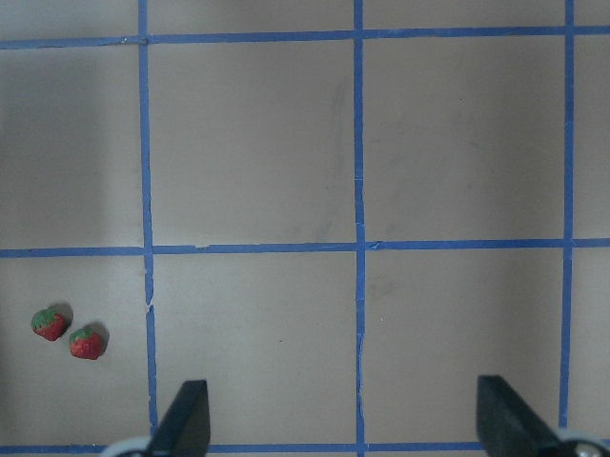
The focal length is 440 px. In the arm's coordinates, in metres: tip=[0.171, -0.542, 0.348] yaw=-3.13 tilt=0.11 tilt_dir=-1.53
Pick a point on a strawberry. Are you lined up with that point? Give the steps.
Strawberry: at (50, 324)
Where the gripper would land: (321, 283)
Offset right in the picture ~ -0.299 m
Offset up in the picture ~ -0.036 m
Picture right, in the arm's axes = (cos(yaw), sin(yaw)) = (cos(-3.13), sin(-3.13)) = (-1.000, -0.012)
Picture up, in the arm's axes = (-sin(yaw), cos(yaw)) = (0.012, -1.000)
Move = offset right * picture right + offset up * picture up = -0.299 * (-1.000, -0.012) + (-0.036) * (0.012, -1.000) = (0.299, 0.040) m
Goal = tip + move = (0.171, -0.542) + (0.299, 0.040) = (0.470, -0.502) m
Distance to move = sqrt(0.299**2 + 0.040**2) = 0.302 m
Lined up (within 0.02 m)? 0.302 >= 0.02, so no
